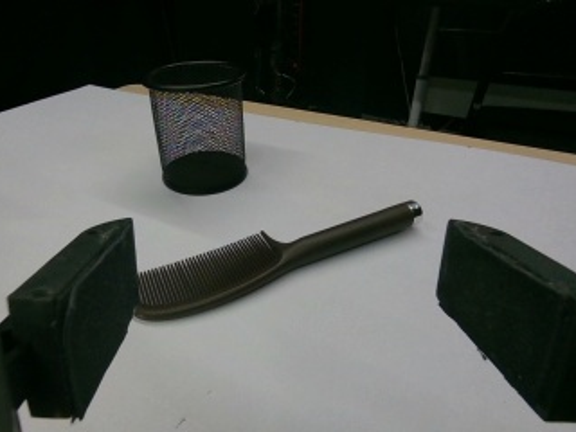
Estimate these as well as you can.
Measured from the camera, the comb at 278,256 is 27 cm away.
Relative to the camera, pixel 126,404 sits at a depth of 18 cm.
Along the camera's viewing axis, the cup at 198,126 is 31 cm out.
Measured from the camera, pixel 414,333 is 23 cm away.
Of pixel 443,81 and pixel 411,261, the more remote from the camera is pixel 443,81.
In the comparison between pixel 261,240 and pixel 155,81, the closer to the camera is pixel 261,240.
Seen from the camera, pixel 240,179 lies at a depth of 37 cm.
